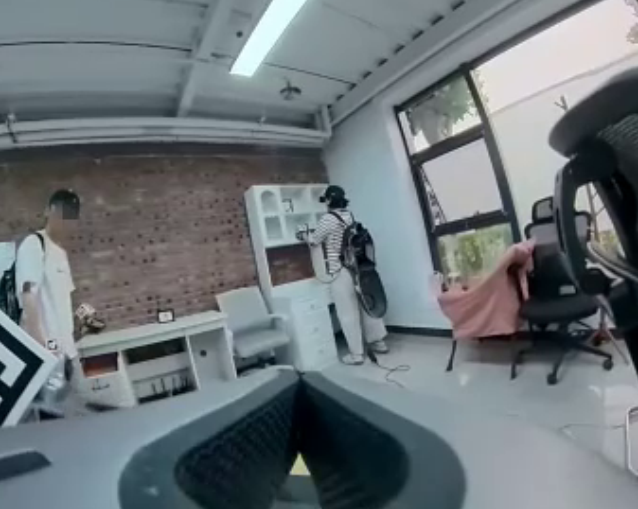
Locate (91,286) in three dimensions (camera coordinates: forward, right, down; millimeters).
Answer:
(2214, -2113, 333)

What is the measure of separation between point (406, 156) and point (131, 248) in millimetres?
3154

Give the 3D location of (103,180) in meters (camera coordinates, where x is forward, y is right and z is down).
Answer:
(2.341, -2.146, -0.718)

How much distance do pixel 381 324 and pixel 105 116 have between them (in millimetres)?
3671

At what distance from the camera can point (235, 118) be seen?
10.415ft

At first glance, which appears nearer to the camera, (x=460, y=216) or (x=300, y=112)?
(x=460, y=216)

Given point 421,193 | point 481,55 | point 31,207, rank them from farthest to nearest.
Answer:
1. point 421,193
2. point 481,55
3. point 31,207

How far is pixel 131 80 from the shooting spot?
2.083 m

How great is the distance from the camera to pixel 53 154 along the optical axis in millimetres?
2050

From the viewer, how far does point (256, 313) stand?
2.868m

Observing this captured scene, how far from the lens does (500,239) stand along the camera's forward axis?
257.2 cm

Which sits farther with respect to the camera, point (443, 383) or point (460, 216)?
point (460, 216)

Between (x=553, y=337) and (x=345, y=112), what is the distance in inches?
127.85

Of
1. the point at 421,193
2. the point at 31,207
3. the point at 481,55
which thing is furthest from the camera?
the point at 421,193

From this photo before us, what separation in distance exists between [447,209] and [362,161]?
3.959 ft

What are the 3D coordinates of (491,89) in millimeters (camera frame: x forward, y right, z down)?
(2330, 1708, -1568)

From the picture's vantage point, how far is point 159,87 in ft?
7.650

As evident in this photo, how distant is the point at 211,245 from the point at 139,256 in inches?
29.70

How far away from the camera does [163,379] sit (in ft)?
7.821

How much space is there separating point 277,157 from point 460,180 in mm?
2227

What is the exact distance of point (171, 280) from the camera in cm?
265.6

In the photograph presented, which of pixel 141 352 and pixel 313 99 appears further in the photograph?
pixel 313 99

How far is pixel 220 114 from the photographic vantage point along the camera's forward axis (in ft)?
9.913
